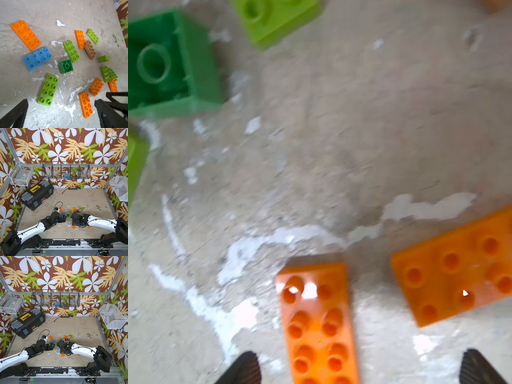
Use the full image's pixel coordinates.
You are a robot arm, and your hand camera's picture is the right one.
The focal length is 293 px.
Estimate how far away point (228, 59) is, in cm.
13.2
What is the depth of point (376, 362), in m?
0.15
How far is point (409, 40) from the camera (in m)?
0.12
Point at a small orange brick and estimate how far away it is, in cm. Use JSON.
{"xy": [321, 333], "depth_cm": 13.1}
